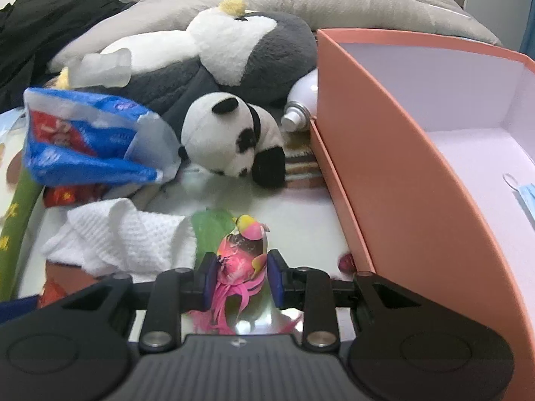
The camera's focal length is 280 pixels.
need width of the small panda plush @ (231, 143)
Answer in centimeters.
5.4
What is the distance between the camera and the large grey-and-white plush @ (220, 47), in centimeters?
24.8
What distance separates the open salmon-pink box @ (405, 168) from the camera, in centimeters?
10.9
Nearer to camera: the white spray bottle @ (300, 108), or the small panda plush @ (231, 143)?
small panda plush
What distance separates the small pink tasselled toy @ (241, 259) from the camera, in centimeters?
13.8
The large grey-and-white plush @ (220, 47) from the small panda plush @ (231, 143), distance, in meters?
0.121
